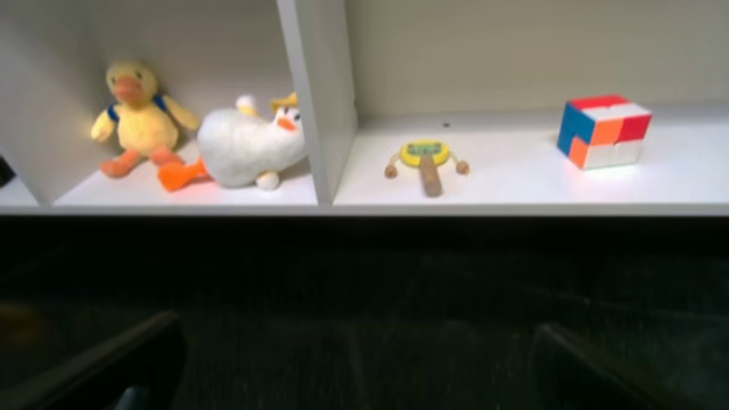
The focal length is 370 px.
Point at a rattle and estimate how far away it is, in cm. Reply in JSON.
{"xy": [425, 163], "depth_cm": 36.7}
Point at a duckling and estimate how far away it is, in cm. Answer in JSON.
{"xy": [136, 120], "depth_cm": 43.0}
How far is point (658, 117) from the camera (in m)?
0.41
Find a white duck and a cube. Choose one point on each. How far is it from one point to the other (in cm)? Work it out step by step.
White duck: pixel (246, 145), depth ≈ 34.6 cm
Cube: pixel (603, 129), depth ≈ 32.3 cm
Gap in the image plane ≈ 31.8 cm
Depth gap = 34.6 - 32.3 = 2.3 cm
Distance = sqrt(gap in the image plane^2 + depth gap^2) = sqrt(31.8^2 + 2.3^2) = 31.9 cm
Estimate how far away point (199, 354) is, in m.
0.33
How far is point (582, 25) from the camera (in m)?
0.40
